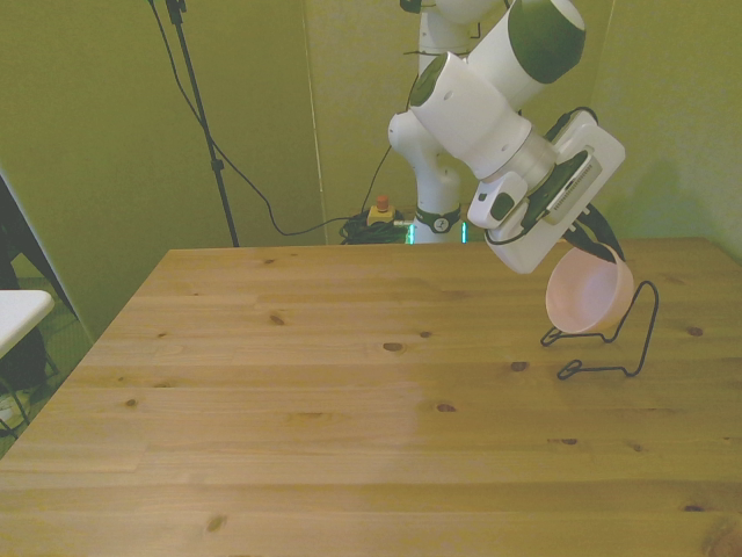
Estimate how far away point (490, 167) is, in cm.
52.7
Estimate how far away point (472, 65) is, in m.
0.554
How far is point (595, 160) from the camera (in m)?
0.553
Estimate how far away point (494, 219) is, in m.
0.538
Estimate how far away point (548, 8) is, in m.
0.483
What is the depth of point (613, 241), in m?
0.586
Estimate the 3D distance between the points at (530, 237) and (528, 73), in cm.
18.7
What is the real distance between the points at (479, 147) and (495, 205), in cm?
6.9
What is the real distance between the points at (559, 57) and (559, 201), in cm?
16.0
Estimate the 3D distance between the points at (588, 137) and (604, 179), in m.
0.055
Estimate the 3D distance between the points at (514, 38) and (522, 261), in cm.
25.2
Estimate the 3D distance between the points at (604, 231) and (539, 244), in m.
0.091
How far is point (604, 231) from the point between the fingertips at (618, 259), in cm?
5.1
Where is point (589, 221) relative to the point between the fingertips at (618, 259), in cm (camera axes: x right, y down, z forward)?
-5.2, -4.7, -2.8
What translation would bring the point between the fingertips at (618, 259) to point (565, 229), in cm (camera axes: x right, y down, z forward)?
-8.3, -3.6, -3.0
